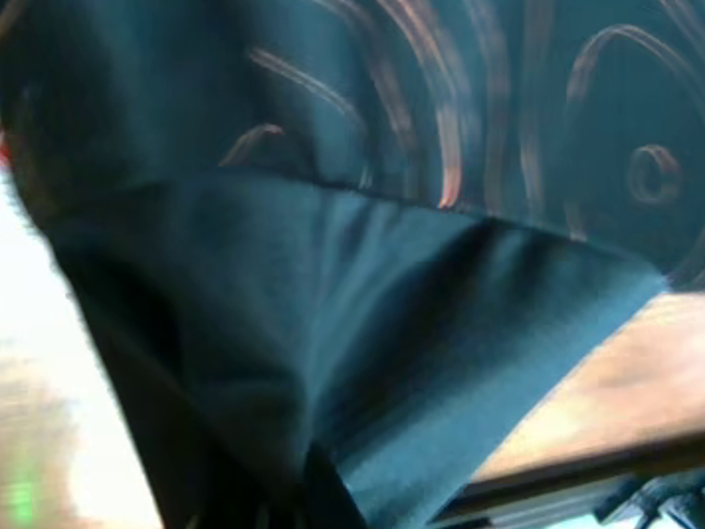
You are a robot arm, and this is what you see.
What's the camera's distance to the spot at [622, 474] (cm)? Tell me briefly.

About 47.8 centimeters from the camera.

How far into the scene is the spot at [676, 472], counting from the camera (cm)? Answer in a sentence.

I'd estimate 49.1 centimeters.

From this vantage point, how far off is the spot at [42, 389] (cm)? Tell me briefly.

Approximately 20.3 centimeters.

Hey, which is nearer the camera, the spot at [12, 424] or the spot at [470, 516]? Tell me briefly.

The spot at [12, 424], I think.

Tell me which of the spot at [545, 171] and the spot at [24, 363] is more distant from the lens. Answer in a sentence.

The spot at [545, 171] is deeper.

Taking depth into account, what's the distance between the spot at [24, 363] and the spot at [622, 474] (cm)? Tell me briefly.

~42.3 centimeters

